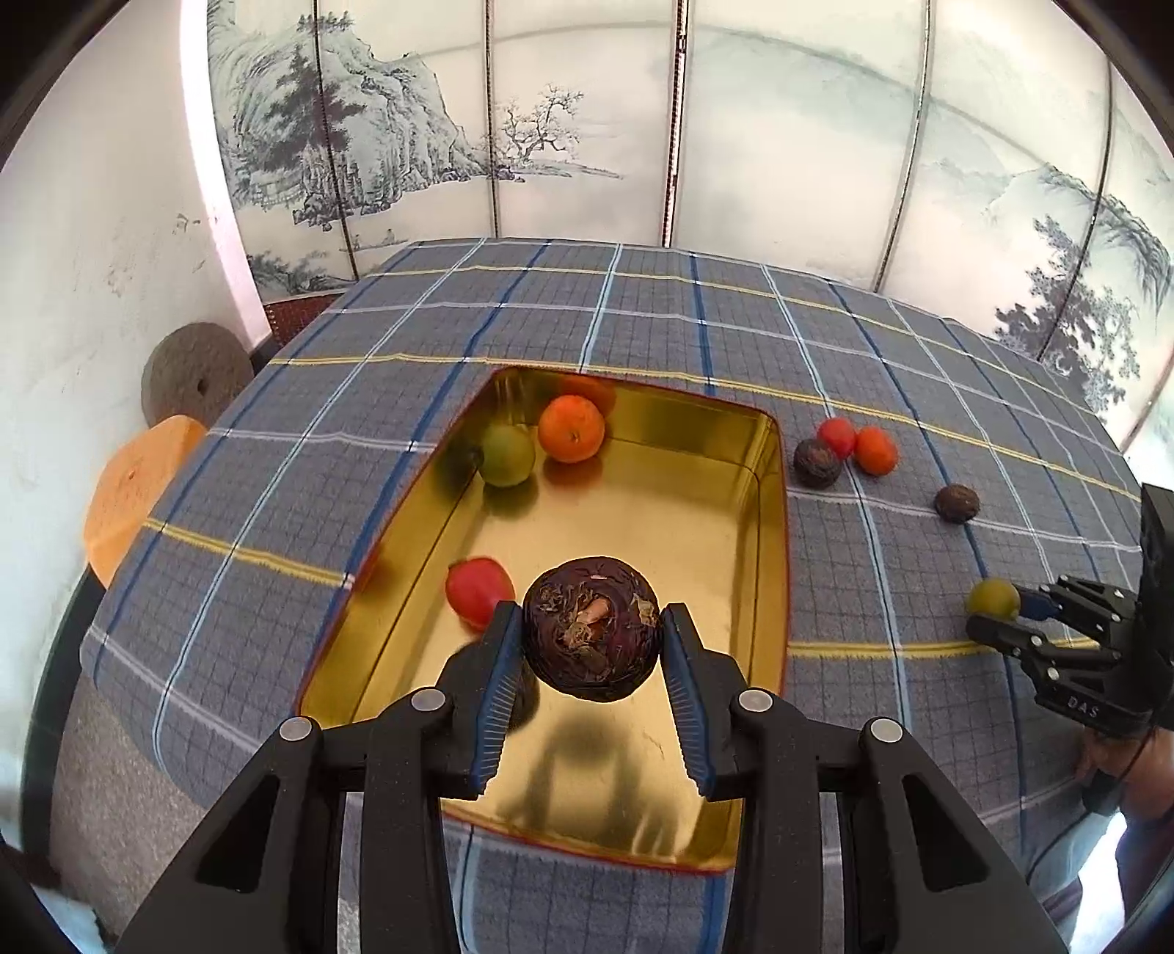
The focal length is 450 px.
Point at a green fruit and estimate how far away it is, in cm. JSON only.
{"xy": [507, 445], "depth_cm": 24.7}
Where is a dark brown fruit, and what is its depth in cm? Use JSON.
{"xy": [593, 614], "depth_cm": 10.3}
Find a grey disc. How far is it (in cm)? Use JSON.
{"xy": [213, 356], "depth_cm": 107.6}
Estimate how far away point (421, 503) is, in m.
0.216
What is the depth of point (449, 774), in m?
0.060
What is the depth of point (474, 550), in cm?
24.0
